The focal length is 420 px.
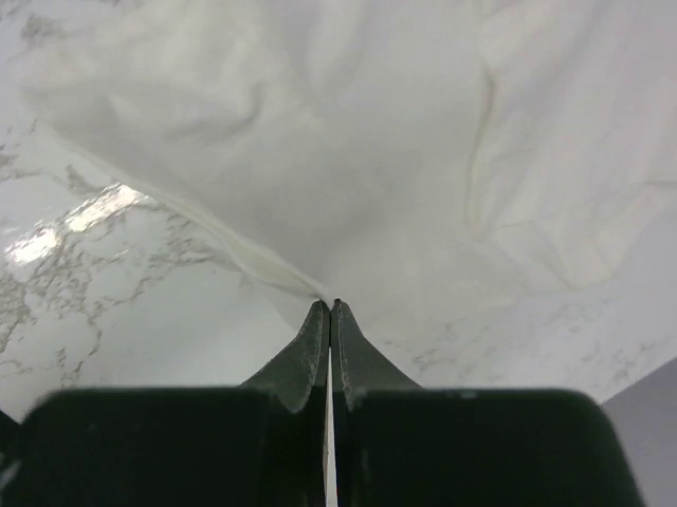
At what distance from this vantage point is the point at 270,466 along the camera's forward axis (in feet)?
0.124

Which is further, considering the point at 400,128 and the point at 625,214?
the point at 625,214

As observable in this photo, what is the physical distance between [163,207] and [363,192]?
0.105 metres

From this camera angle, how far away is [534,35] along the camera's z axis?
22.4 centimetres

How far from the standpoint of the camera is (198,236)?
8.50 inches

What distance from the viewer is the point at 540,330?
1.044 feet

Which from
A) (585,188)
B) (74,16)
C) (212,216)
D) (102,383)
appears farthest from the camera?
(585,188)

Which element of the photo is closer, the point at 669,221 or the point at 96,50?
the point at 96,50

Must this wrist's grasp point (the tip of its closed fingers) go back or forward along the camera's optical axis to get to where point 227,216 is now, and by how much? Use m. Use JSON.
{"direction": "forward", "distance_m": 0.067}

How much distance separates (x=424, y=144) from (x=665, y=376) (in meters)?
0.421

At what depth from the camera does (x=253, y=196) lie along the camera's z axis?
21.6 cm

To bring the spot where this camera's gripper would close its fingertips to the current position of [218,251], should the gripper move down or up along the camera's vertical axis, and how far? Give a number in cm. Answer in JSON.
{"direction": "up", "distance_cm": 2.2}

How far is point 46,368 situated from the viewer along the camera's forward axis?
221mm

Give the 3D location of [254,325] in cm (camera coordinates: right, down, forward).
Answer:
(-4.9, 4.3, 24.6)

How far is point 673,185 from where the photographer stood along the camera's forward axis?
29.7 centimetres

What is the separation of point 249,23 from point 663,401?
0.519 meters

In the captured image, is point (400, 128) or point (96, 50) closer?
point (96, 50)

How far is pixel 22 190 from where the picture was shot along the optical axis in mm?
186

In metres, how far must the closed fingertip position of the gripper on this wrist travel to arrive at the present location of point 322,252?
0.093

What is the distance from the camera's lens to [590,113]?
0.253m

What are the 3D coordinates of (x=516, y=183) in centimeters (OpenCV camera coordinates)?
(11.3, -4.5, 25.8)

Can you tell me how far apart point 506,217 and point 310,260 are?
0.427ft

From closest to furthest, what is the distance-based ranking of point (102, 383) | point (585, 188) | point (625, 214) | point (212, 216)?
point (212, 216) → point (102, 383) → point (585, 188) → point (625, 214)

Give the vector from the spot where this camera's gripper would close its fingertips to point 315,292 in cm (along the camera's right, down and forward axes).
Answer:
(-1.1, 0.2, 9.9)

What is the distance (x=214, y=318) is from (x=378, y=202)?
11.5cm

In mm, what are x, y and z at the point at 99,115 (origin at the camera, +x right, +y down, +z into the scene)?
(-106, -62, 183)

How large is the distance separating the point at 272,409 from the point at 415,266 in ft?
0.754
